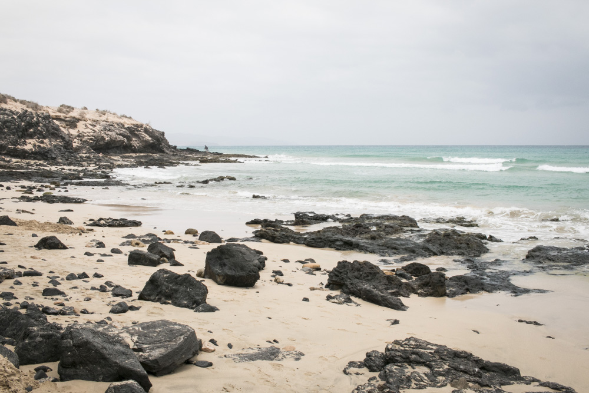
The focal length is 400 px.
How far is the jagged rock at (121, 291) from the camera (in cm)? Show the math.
Endpoints: (111, 290), (132, 292)
Physical size ≈ 23.3 cm
Size in pixels = √((132 − 111)² + (292 − 290)²) = 21 px
Distance = focal length × physical size / size in pixels = 400 × 23.3 / 21 = 443.8 cm
